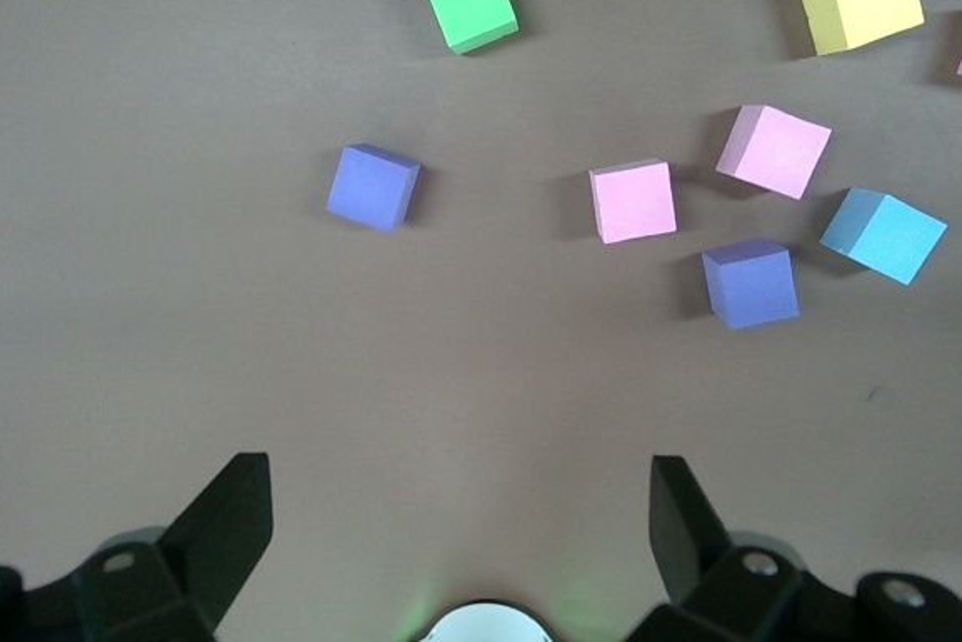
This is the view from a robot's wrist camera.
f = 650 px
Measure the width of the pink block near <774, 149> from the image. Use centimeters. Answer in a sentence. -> Side to side, the width of the pink block near <774, 149> is about 7.6 cm.
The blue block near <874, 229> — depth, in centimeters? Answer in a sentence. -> The distance from the camera to the blue block near <874, 229> is 54.3 cm.
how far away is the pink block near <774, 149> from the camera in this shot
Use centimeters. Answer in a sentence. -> In camera coordinates, the pink block near <774, 149> has a depth of 53.6 cm.
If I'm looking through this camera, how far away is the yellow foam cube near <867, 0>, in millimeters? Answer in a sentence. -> The camera is separated from the yellow foam cube near <867, 0> by 509 mm.
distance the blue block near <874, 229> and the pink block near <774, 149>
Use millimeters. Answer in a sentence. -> The real-world distance between the blue block near <874, 229> and the pink block near <774, 149> is approximately 111 mm.
